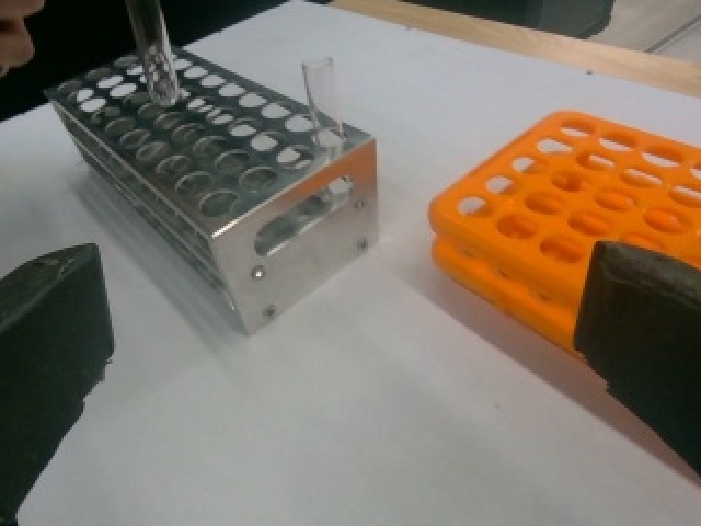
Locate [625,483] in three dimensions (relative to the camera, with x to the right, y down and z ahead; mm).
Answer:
(105, 85, 193)

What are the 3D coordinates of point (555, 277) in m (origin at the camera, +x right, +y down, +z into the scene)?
(0.084, 0.006, 0.206)

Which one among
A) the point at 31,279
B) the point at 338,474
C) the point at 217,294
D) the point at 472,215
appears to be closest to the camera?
the point at 31,279

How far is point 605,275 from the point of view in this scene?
0.262ft

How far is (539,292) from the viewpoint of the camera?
216mm

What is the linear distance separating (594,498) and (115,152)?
0.283 m

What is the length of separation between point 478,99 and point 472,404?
0.277 metres

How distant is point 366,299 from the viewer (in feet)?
0.874

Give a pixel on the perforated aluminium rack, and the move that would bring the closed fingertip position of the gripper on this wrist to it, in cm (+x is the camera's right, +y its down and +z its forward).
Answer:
(226,187), offset (-5.8, -4.3, 11.2)

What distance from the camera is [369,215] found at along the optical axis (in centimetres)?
27.7

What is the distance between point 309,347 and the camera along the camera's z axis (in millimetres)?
247

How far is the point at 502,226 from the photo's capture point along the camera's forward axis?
0.770 ft

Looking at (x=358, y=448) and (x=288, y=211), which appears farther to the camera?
(x=288, y=211)

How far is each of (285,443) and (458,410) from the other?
0.258 ft

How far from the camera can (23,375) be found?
6.1cm

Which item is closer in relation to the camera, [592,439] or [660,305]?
[660,305]

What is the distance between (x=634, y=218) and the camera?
0.736ft

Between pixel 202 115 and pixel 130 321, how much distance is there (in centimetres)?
12.9
